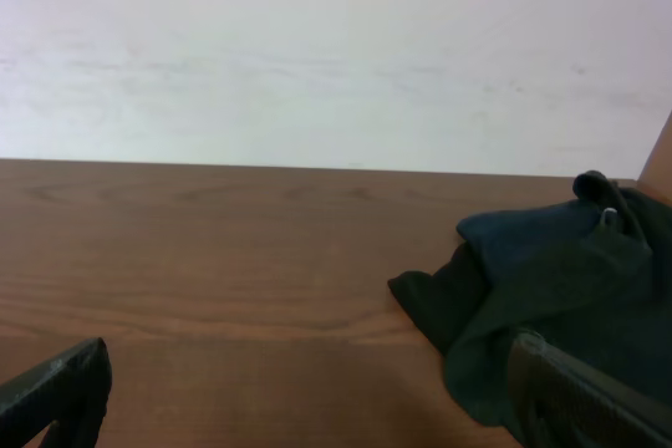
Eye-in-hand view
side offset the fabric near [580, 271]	21 centimetres to the right.
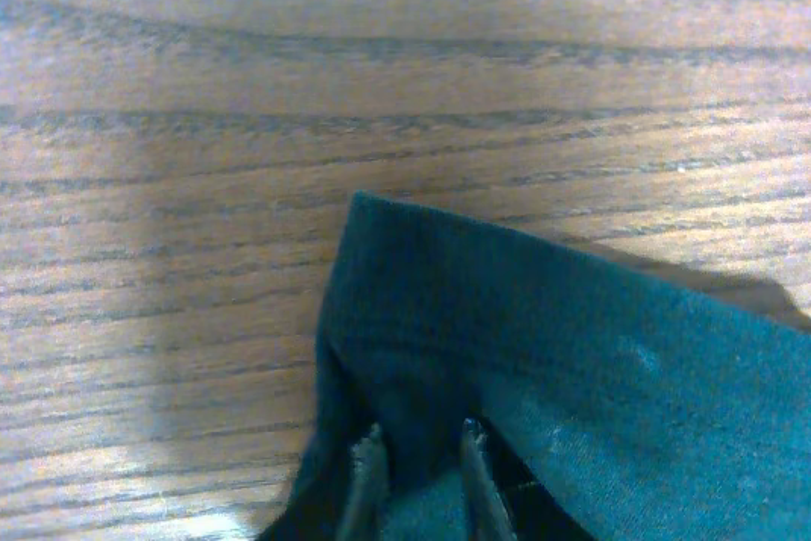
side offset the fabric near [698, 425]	6 centimetres to the right.
